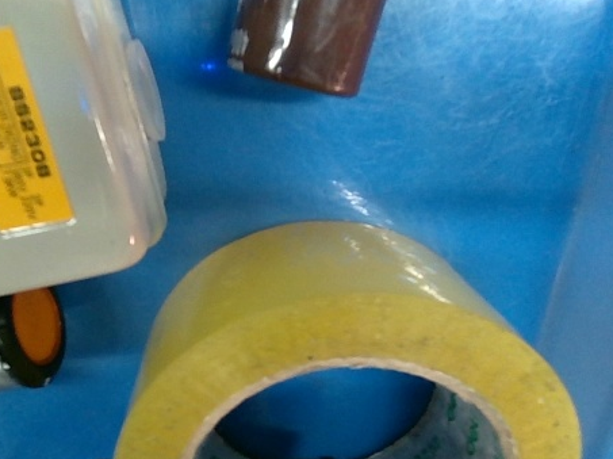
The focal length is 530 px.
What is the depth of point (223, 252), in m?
0.143
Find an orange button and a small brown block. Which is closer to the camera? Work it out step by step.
Orange button: pixel (37, 326), depth ≈ 13.5 cm
Small brown block: pixel (302, 31), depth ≈ 10.2 cm
Comparison: 10.2 < 13.5
Closer: small brown block
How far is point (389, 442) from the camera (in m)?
0.178
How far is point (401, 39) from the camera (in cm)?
12.6
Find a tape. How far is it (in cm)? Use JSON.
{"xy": [351, 377], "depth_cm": 16.8}
